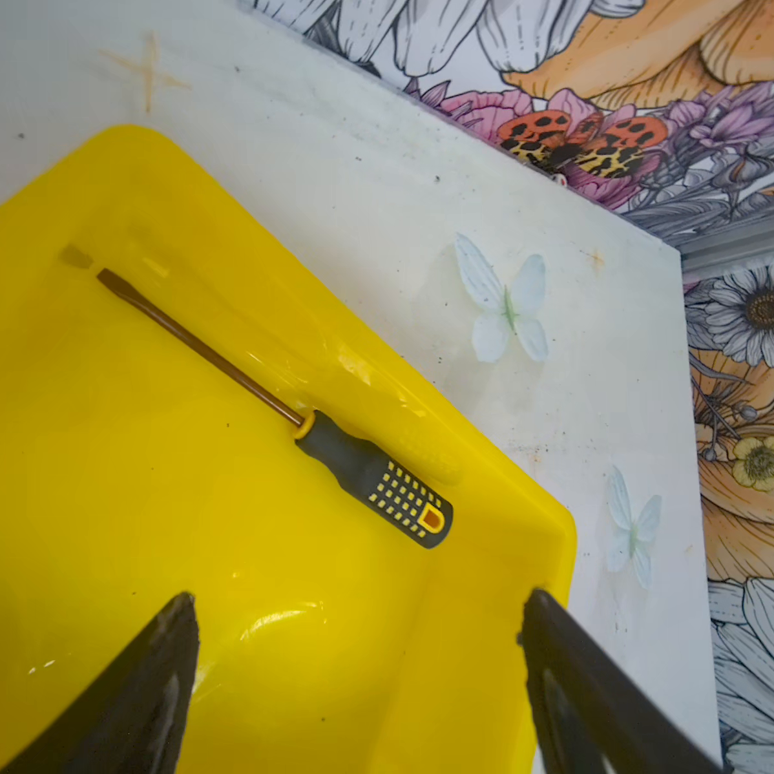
fingers to the screwdriver at (372, 476) how far
Tell me briefly.
Approximately 105 millimeters.
